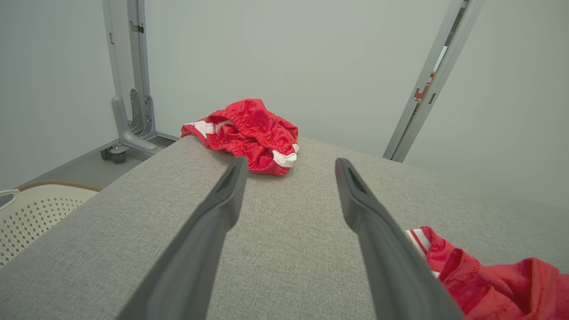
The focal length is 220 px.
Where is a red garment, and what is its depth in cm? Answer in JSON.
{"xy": [242, 130], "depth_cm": 39.6}
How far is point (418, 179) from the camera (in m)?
0.429
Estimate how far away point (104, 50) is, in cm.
70.1
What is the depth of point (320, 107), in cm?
77.5
